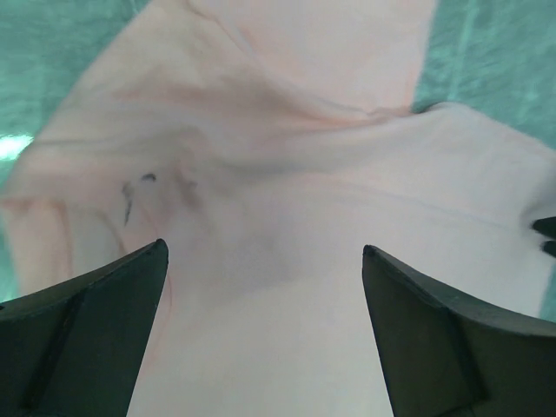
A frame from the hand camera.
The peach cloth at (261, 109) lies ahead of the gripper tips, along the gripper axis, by five inches.
